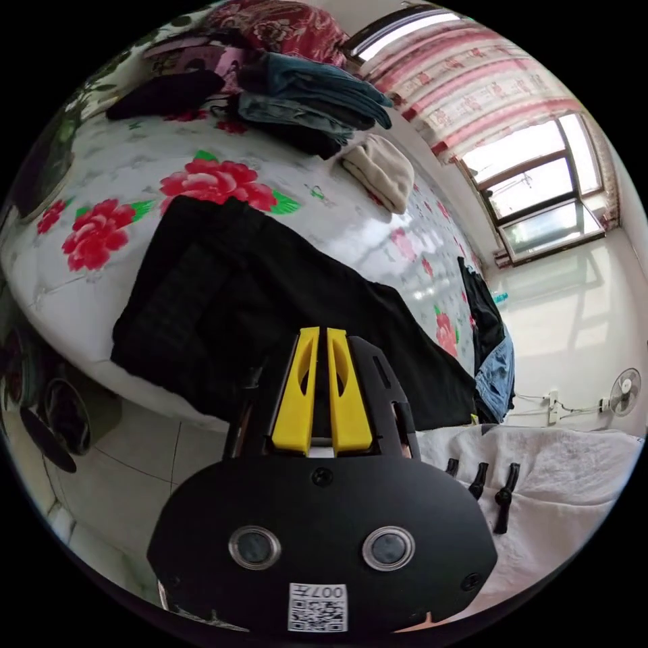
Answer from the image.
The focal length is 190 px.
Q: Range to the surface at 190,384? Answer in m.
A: 0.146 meters
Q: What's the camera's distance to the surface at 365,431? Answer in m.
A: 0.064 meters
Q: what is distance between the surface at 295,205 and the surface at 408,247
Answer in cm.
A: 40.5 centimeters
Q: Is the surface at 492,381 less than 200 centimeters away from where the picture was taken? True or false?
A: true
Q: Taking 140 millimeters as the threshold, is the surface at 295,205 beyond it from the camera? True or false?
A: true
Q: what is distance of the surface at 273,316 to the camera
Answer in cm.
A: 20.6 centimeters
